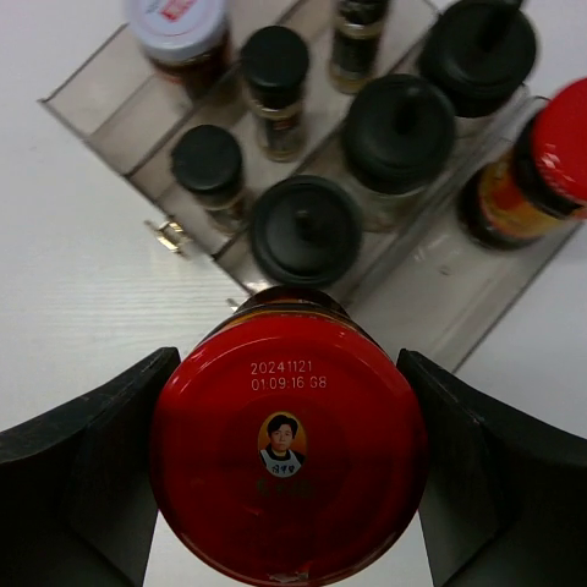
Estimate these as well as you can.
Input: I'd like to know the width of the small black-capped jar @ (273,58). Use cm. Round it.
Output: About 3 cm across.
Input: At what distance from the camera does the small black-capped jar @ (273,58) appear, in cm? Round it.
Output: It's roughly 27 cm from the lens.
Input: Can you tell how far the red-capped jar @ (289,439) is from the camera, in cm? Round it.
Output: 10 cm, roughly.
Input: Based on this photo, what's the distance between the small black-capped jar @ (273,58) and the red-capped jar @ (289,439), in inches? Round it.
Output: That's roughly 9 in.
